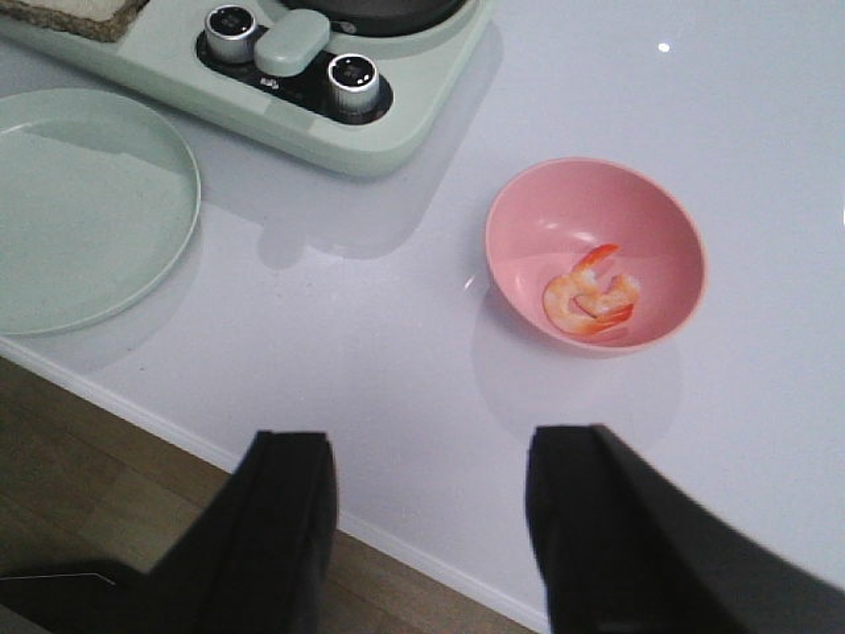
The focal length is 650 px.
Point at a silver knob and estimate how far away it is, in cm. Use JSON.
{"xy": [353, 73], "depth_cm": 40.2}
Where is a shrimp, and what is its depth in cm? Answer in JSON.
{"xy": [573, 291], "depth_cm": 41.8}
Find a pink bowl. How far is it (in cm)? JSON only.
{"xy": [564, 208], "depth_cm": 43.2}
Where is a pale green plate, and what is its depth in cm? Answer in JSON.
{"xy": [98, 175], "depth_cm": 43.7}
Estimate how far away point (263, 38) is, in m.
0.375
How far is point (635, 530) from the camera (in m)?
0.088
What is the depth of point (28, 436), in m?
1.045
